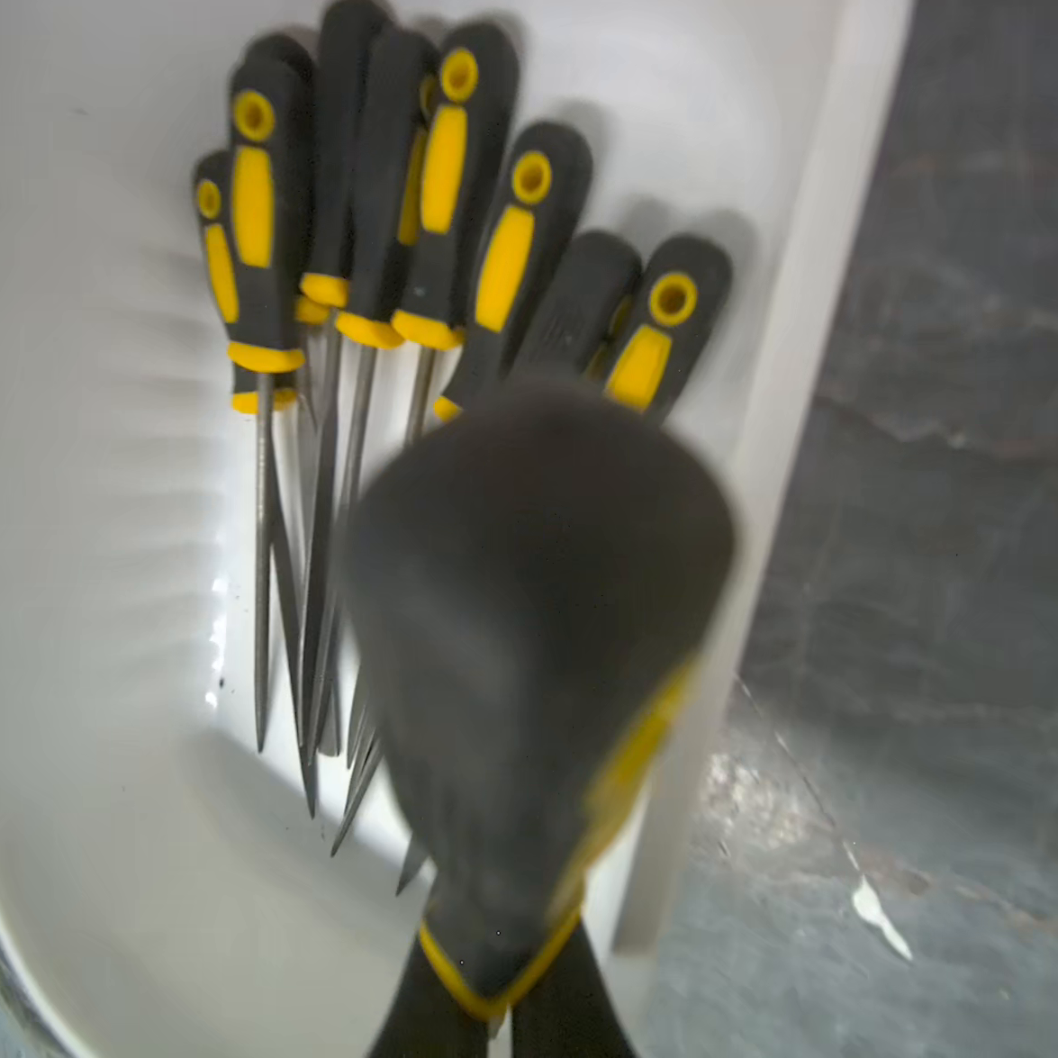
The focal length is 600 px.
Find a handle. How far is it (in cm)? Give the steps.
Position in the image: (547, 174)
Endpoints: (477, 263), (543, 285)
Size in pixels = √((543 − 477)² + (285 − 263)²) = 70 px
Real size ≈ 1.4 cm
Distance from the camera = focal length × real size / size in pixels = 600 × 1.4 / 70 = 12.0 cm
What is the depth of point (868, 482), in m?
0.116
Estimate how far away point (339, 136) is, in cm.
13.1
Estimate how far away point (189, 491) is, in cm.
17.7
